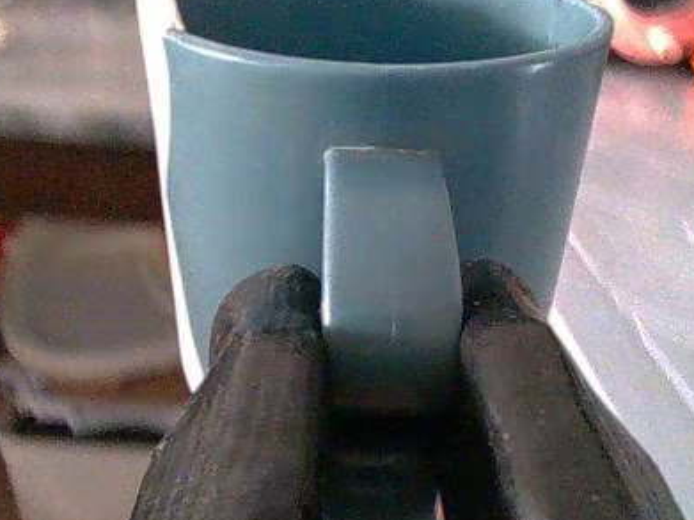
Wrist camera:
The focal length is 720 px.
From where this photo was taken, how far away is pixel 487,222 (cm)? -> I'd estimate 11.2 cm.
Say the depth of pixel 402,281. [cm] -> Looks like 7.8 cm.
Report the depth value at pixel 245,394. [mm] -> Somewhere near 65 mm.
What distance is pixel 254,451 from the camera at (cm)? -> Estimated at 6.0 cm.
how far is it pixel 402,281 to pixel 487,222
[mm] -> Around 38 mm, point to point.
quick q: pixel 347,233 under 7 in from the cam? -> Yes.
